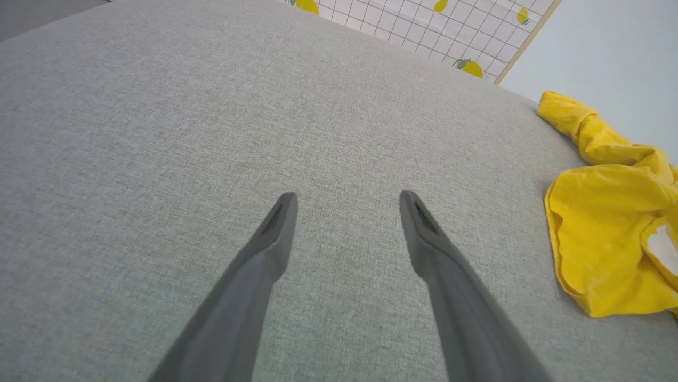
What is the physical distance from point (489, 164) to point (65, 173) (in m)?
0.30

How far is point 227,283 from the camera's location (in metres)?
0.07

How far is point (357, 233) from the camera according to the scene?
158mm

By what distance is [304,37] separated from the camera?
292mm

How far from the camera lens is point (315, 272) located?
0.14 metres

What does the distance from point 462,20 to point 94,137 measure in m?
0.92

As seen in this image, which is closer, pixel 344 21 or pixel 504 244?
pixel 504 244

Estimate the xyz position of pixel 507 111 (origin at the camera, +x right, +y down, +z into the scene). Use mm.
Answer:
(212, -100, 316)

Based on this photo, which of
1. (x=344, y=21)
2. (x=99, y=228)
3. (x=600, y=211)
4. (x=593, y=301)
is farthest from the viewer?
(x=344, y=21)

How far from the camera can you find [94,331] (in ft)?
0.36

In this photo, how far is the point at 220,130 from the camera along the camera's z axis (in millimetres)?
176

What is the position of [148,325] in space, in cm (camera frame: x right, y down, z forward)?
(-8.5, 6.0, 11.5)

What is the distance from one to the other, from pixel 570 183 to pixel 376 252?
18.9 centimetres

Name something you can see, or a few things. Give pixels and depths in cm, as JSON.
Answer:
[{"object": "garment", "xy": [600, 222], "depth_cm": 20.4}]

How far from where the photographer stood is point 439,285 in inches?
2.71

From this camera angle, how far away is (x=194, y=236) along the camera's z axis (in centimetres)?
13.6

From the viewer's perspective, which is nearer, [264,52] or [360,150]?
[360,150]

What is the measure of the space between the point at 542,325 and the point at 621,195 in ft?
0.44
